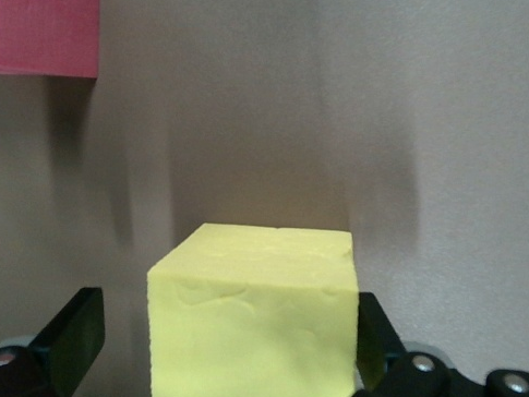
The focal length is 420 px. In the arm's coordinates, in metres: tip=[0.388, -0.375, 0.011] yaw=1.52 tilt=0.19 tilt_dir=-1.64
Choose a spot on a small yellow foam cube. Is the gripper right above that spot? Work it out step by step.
Small yellow foam cube: at (252, 320)
Going straight down, the gripper lands at: (228, 313)
Offset right in the image ~ 0.017 m
Offset up in the image ~ 0.018 m
Image right, in the arm's axes = (cos(yaw), sin(yaw)) = (cos(1.52), sin(1.52)) = (0.051, 0.999)
Image up, in the arm's axes = (-sin(yaw), cos(yaw)) = (-0.999, 0.051)
Move = offset right * image right + offset up * image up = 0.017 * (0.051, 0.999) + 0.018 * (-0.999, 0.051) = (-0.017, 0.018) m
New position = tip + move = (0.388, -0.375) + (-0.017, 0.018) = (0.371, -0.357) m
Distance to move = sqrt((-0.017)**2 + 0.018**2) = 0.025 m
Lined up (within 0.02 m)? 0.025 >= 0.02, so no
